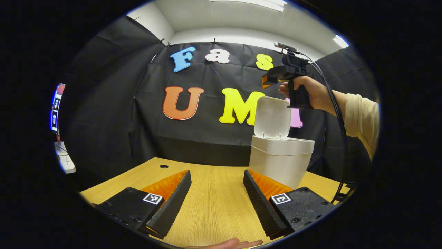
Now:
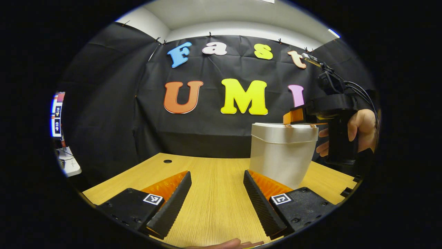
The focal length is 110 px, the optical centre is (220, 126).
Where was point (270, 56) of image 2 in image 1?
[271, 68]
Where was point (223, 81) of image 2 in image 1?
[223, 90]
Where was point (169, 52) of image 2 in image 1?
[172, 55]
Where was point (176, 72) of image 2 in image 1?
[178, 77]
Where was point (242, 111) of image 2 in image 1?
[240, 121]
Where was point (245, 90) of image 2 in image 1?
[244, 100]
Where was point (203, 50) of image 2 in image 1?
[206, 57]
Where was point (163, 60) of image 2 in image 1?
[165, 63]
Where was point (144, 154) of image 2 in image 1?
[139, 158]
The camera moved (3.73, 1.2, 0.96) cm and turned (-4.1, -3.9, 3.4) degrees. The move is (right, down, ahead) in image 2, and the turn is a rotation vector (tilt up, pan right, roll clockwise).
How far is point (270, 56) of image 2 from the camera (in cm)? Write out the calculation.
Same point in image 1: (271, 68)
Lens distortion: too large to triangulate
Depth: about 73.8 cm
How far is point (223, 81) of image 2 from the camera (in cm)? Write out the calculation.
Same point in image 1: (223, 90)
Lens distortion: too large to triangulate
Depth: about 74.9 cm
